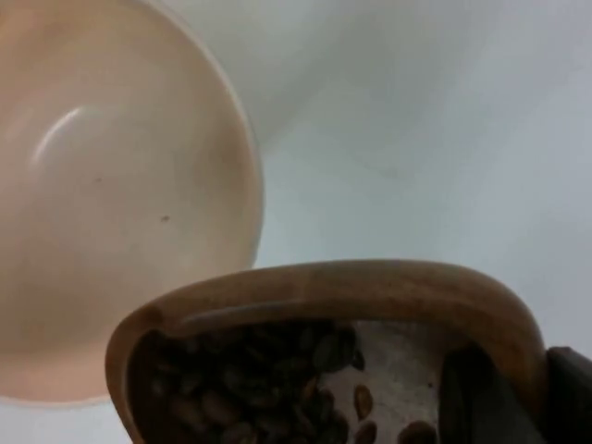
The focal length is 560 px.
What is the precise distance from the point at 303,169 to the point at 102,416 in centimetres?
19.5

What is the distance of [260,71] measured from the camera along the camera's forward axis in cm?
33.4

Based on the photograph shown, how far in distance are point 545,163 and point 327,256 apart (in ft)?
0.484

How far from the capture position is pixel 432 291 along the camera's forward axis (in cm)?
11.0

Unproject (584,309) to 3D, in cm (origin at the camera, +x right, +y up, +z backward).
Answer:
(18.7, -4.6, -36.8)

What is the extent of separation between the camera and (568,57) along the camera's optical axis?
0.347 meters

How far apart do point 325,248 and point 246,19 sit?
0.469ft

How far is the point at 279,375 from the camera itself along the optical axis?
12.2 centimetres

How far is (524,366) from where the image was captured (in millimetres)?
106

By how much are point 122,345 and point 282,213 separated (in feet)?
0.726

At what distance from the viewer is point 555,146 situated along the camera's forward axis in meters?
0.354

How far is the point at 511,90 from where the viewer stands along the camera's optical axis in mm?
347

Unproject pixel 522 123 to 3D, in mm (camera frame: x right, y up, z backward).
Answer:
(140, 71, -350)

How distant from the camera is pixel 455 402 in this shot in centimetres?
10.4

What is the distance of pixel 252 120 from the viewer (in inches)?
13.29

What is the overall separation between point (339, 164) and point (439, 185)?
6.5cm

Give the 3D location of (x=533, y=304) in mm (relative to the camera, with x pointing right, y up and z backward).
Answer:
(153, -43, -365)

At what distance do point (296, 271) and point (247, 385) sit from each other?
0.029 metres

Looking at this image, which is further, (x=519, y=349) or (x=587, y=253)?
(x=587, y=253)

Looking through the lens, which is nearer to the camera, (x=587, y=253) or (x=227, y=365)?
(x=227, y=365)

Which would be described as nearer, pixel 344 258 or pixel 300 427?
pixel 300 427
